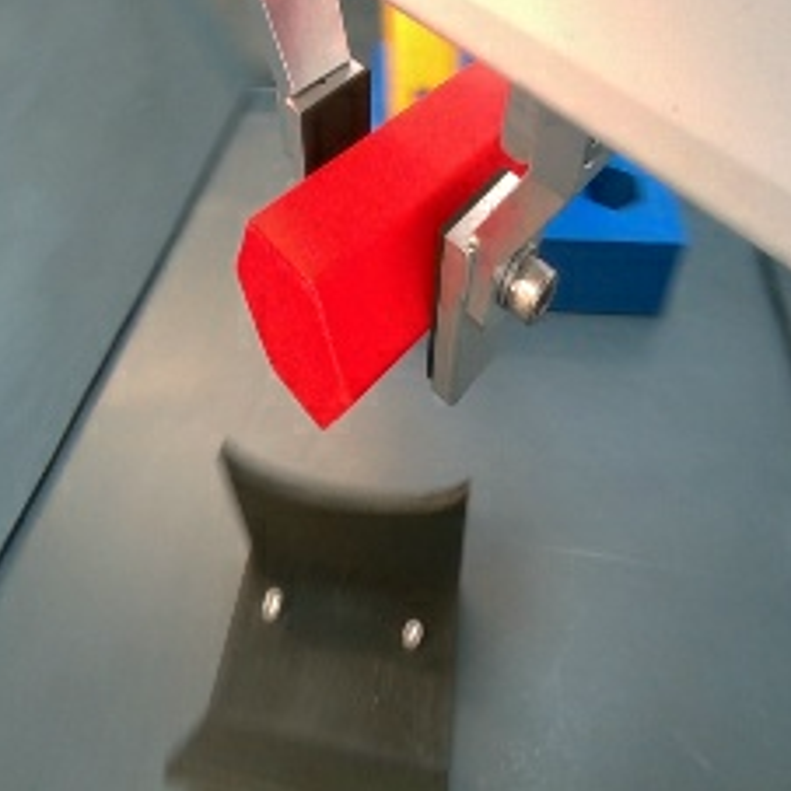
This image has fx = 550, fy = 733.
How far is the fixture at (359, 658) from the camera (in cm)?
28.3
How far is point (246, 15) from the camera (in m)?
0.570
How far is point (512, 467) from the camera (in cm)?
33.7
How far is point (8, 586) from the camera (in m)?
0.317
